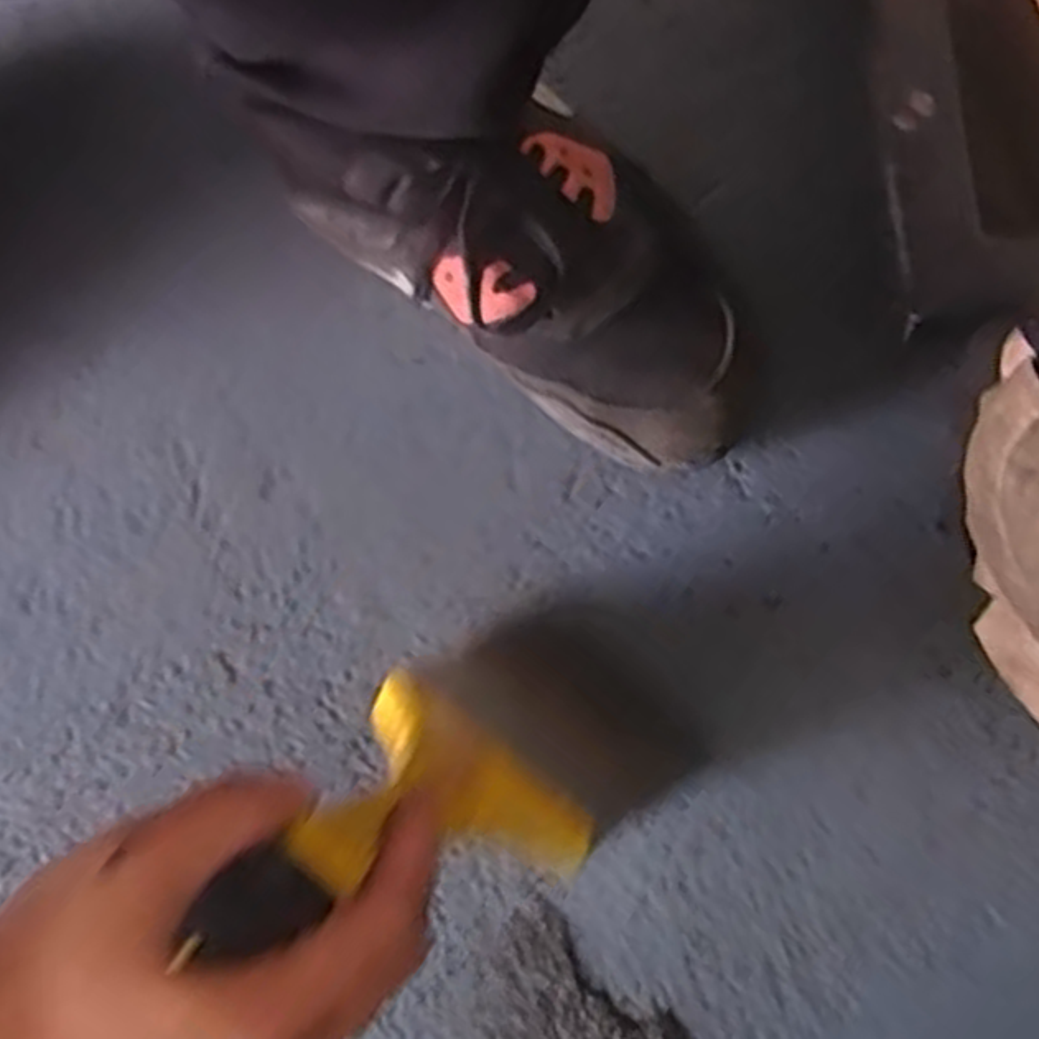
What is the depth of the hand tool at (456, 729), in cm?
39.2
